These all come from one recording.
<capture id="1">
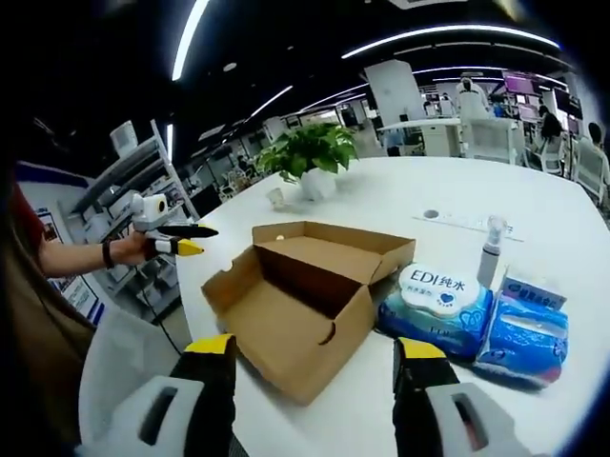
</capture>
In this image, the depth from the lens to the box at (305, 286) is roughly 36 cm.
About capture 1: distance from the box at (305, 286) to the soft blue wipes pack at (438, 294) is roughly 23 cm
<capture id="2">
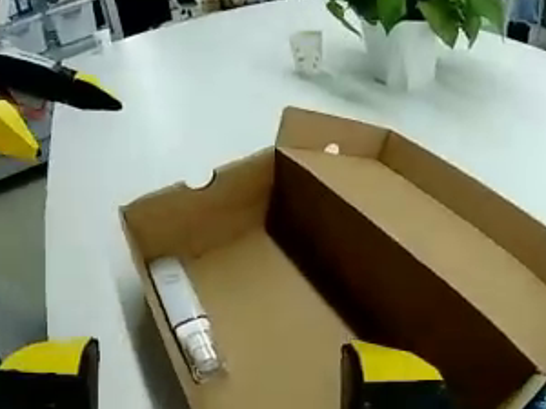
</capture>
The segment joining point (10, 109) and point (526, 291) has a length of 38 cm.
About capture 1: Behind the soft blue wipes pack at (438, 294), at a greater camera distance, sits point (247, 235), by 54 cm.
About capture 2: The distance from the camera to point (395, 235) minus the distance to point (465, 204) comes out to -10 cm.
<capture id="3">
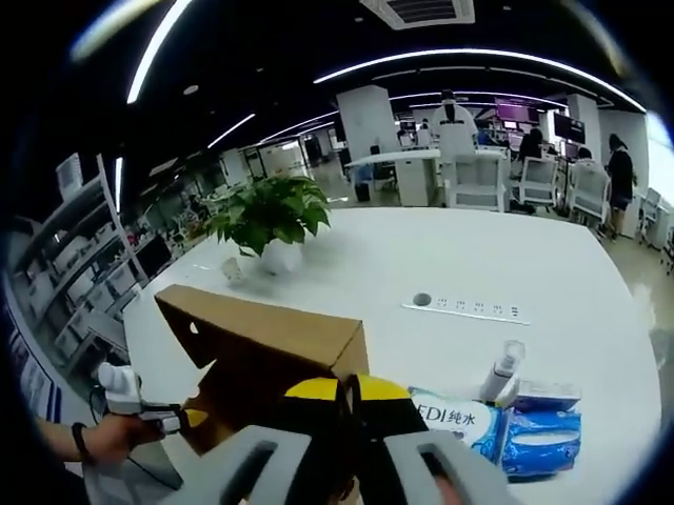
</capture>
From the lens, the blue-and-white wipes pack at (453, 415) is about 20 cm away.
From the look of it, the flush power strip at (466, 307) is 42 cm from the camera.
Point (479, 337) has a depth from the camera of 35 cm.
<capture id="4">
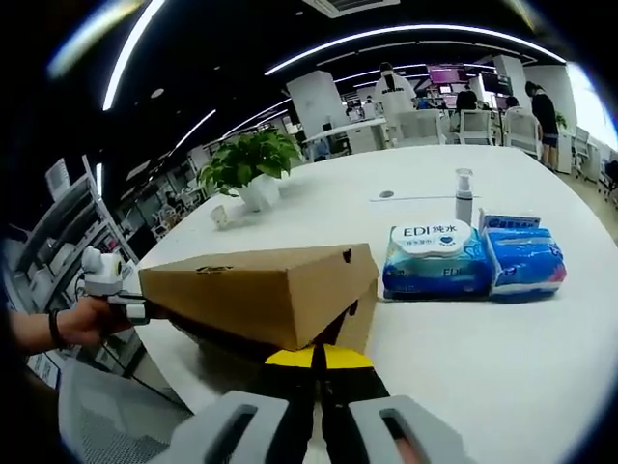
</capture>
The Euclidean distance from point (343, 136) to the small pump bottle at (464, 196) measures 439 cm.
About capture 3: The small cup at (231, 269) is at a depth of 70 cm.
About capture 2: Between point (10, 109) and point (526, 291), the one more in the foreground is point (10, 109).
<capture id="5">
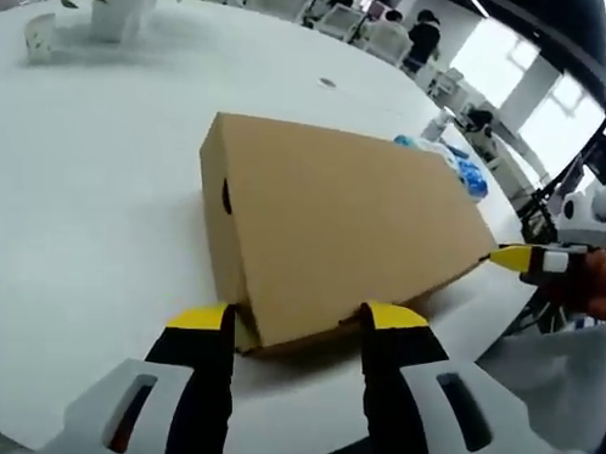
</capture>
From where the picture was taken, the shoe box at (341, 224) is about 16 cm away.
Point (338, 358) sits 21 cm from the camera.
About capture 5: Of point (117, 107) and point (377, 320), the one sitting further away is point (117, 107).
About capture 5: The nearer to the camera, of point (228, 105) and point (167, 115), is point (167, 115).
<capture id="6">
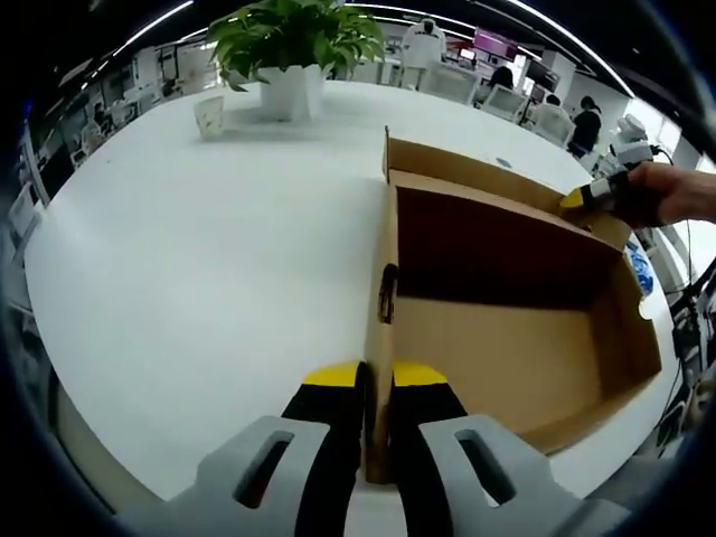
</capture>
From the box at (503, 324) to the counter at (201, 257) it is 30 cm.
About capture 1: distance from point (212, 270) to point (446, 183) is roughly 84 cm
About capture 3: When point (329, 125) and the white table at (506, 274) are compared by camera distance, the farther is point (329, 125).
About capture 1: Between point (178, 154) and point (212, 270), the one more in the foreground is point (212, 270).
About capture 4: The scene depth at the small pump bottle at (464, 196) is 24 cm.
